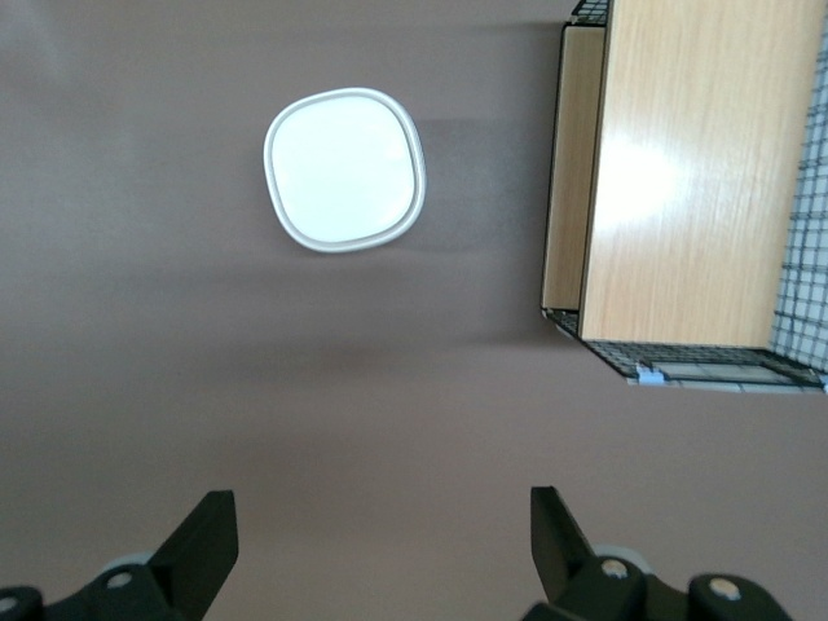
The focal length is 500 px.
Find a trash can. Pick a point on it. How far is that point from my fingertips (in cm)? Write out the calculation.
Where the fingertips would meet: at (388, 482), depth ~ 15.5 cm
Trash can: at (344, 168), depth ~ 41.0 cm
Ahead = object depth - fingertip depth = 41.0 - 15.5 = 25.5 cm
Right of the fingertips ~ -5.2 cm
Down from the fingertips ~ -17.1 cm
Straight-line distance = sqrt(ahead**2 + right**2 + down**2) = sqrt(25.5**2 + (-5.2)**2 + (-17.1)**2) = 31.1 cm
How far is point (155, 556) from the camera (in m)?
0.10
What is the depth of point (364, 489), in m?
0.60
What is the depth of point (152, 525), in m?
0.62
